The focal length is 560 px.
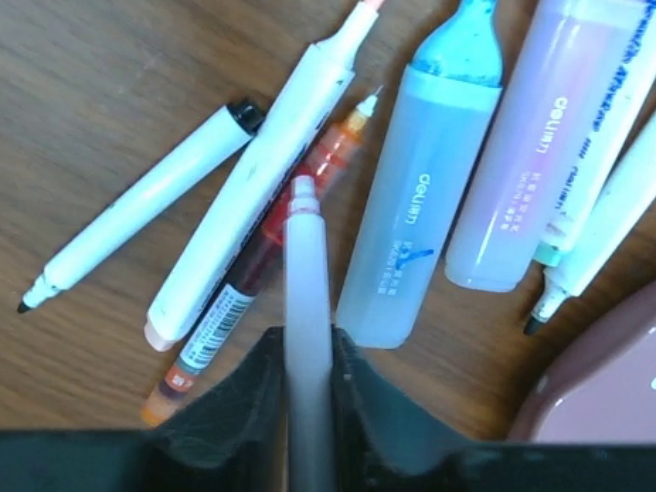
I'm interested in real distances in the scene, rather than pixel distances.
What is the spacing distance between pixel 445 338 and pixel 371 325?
0.036m

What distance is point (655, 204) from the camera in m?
0.170

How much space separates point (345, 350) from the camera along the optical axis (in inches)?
4.56

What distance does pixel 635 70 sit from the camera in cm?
13.7

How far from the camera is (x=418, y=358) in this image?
0.187m

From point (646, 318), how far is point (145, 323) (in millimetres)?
150

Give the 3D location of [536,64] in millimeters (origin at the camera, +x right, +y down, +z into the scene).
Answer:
(49, -42, 133)

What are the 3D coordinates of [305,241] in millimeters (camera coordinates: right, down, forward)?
(-5, -1, 126)

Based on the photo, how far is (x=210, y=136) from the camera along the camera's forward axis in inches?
5.25

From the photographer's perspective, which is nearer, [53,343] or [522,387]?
[53,343]

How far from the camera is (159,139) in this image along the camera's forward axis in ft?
0.458

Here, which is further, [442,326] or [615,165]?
[442,326]

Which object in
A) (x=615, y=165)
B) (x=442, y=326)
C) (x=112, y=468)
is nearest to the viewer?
(x=112, y=468)

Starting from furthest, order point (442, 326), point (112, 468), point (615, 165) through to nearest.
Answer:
point (442, 326) > point (615, 165) > point (112, 468)

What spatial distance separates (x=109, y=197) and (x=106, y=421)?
82 mm

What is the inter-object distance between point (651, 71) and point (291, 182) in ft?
0.299

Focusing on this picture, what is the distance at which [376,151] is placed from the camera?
0.150 metres

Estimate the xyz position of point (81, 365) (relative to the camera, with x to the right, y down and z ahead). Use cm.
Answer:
(-7.7, 3.7, 16.9)

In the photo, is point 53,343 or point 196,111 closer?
point 196,111

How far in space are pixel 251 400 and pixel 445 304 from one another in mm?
96

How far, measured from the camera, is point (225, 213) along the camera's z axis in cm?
14.2

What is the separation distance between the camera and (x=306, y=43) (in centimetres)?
13.4

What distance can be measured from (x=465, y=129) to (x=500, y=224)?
0.030 metres
